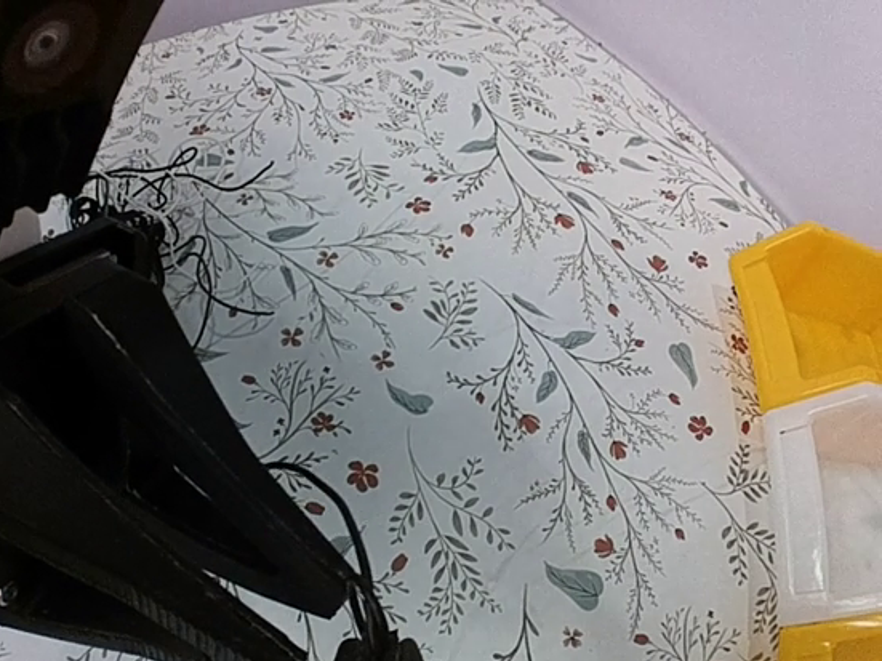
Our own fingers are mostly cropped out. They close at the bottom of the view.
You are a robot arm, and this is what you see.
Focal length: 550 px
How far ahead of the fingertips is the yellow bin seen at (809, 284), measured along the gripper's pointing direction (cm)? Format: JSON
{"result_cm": 23.3}

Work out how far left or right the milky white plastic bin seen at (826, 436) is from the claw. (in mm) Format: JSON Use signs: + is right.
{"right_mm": 264}

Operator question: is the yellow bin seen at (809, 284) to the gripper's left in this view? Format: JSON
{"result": false}

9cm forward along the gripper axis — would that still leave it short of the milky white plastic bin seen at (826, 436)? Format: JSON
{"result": true}

